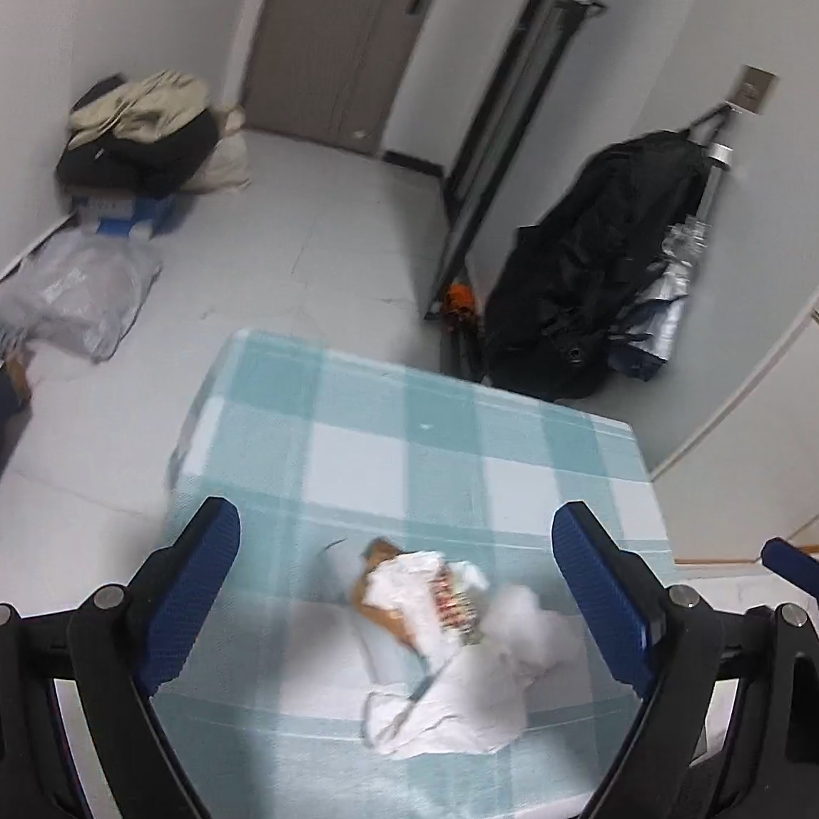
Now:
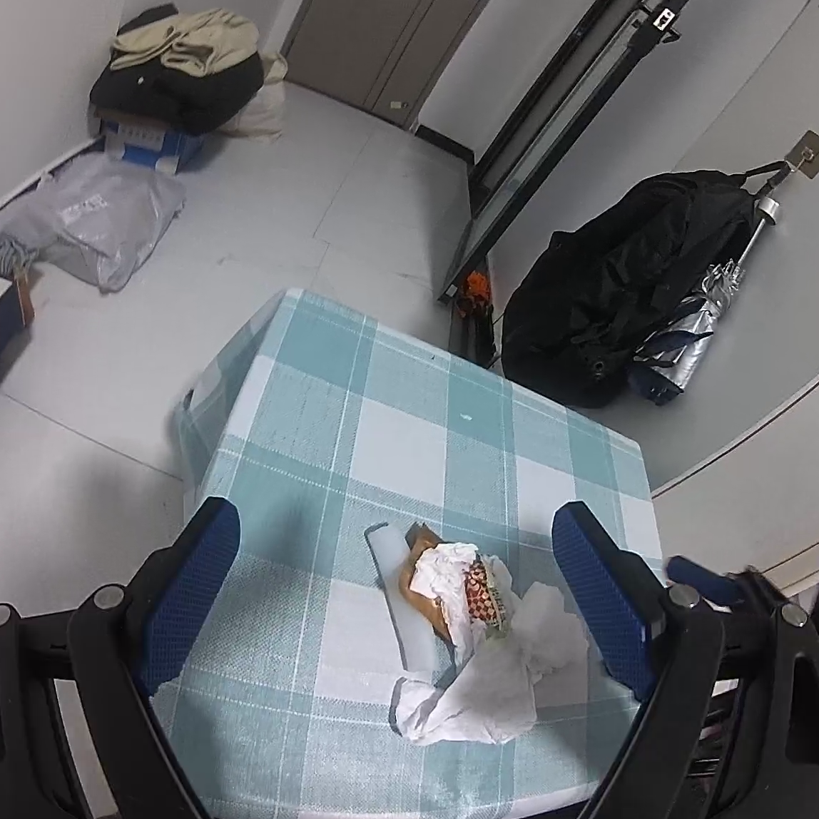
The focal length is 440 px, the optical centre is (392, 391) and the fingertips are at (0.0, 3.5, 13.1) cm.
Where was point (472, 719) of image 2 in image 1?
[453, 730]
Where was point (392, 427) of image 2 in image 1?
[348, 447]
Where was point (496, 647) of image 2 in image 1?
[473, 653]
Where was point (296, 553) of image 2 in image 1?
[253, 577]
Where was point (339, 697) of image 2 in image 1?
[305, 714]
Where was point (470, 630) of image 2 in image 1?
[442, 639]
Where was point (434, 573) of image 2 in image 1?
[391, 584]
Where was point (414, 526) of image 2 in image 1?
[373, 540]
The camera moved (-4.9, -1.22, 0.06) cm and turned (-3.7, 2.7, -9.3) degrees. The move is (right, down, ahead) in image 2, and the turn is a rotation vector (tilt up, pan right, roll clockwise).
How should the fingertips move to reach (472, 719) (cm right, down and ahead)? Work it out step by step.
Match in image 1: (453, 730)
Lens distortion: too large to triangulate
Depth ≈ 19.0 cm
Right of the camera ≈ 4.4 cm
Down from the camera ≈ 18.1 cm
From the fingertips = (right, down, depth) - fingertips = (4.4, 18.1, 19.0) - (0.0, 3.5, 13.1) = (4.4, 14.6, 5.9) cm
Between the fingers? no
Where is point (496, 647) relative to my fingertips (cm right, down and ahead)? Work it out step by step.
Match in image 1: (473, 653)
Lens distortion: too large to triangulate
Depth ≈ 22.2 cm
Right of the camera ≈ 6.1 cm
Down from the camera ≈ 15.1 cm
From the fingertips = (right, down, depth) - fingertips = (6.1, 15.1, 22.2) - (0.0, 3.5, 13.1) = (6.1, 11.6, 9.1) cm
Between the fingers? no
